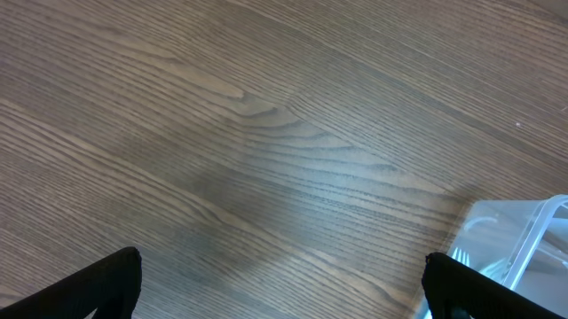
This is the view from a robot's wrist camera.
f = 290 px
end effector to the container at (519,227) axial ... 4.9 in
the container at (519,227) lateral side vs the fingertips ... right
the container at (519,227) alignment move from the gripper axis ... 7.9 in to the right / 3.4 in down
